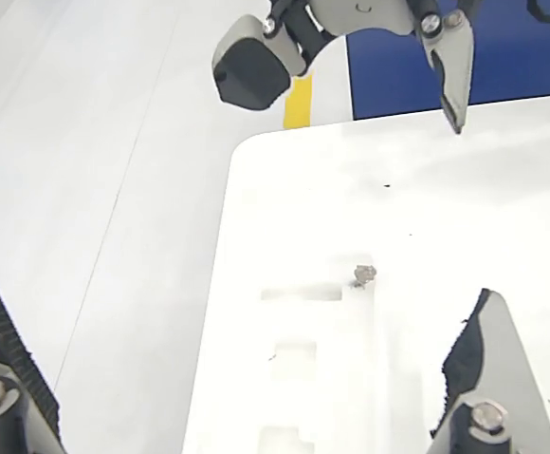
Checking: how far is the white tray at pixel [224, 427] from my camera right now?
I'd estimate 43.9 cm.

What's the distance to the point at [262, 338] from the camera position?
49.8 cm.

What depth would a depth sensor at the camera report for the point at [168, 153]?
177.5 cm or so.

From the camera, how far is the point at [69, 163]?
Close to 186.7 cm.

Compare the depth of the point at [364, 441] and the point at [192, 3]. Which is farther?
The point at [192, 3] lies farther out.

